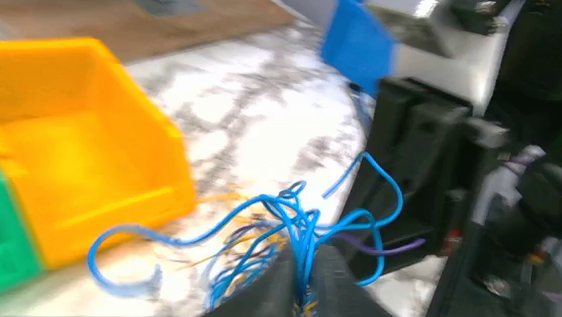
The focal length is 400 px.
What depth direction, closer to the camera or farther from it, takes the yellow bin at 93,160 to the green plastic bin at 21,264?
=> Closer.
Which sideways direction is away from the yellow bin at 93,160 for the gripper, left or right?
=> Right.
is the green plastic bin at 21,264 left of your jaws? Yes or no?
=> Yes.
To get the yellow bin at 93,160 onto the green plastic bin at 21,264, is the required image direction down or up?
=> Down.
